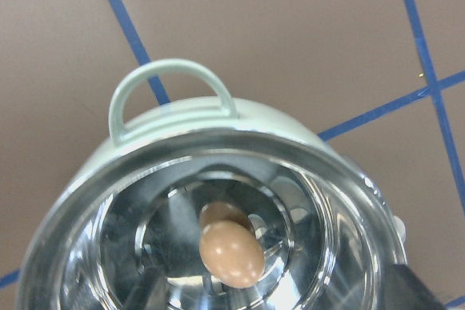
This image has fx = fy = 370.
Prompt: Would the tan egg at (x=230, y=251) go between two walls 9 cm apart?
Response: yes

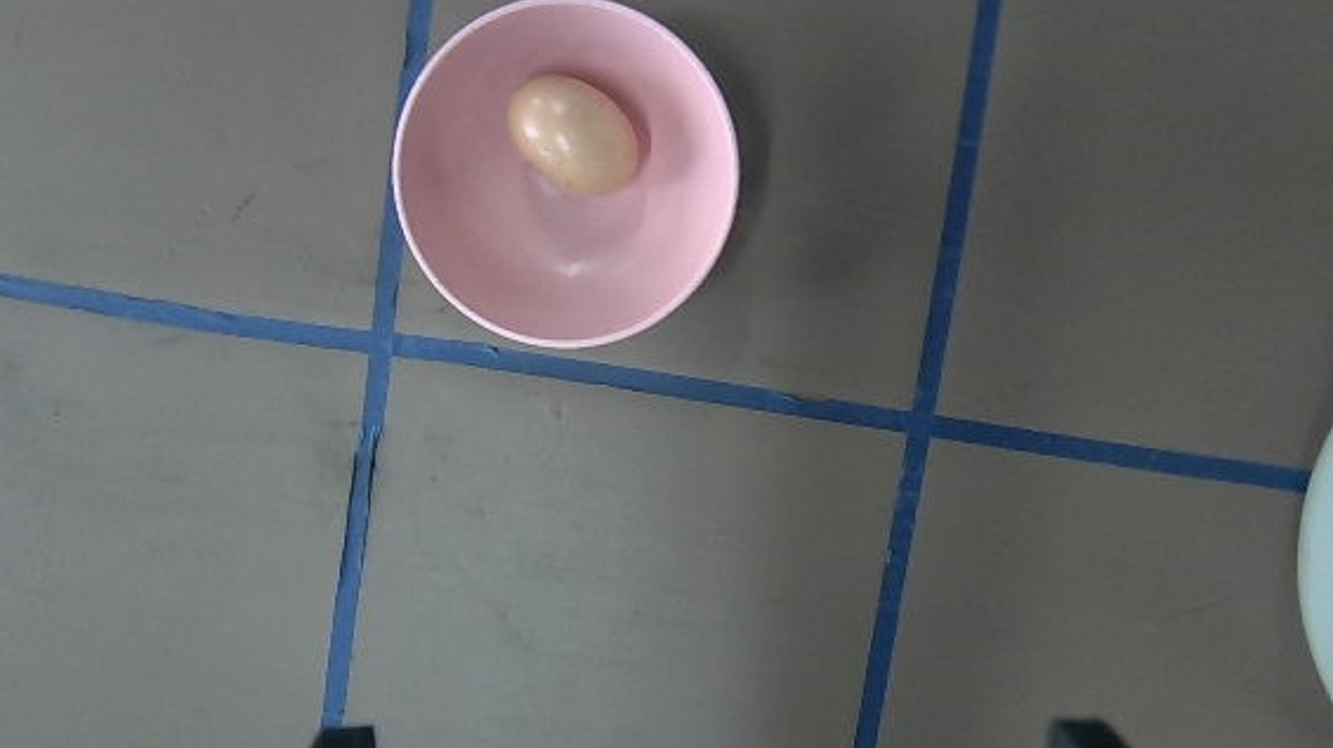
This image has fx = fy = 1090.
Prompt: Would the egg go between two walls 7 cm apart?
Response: yes

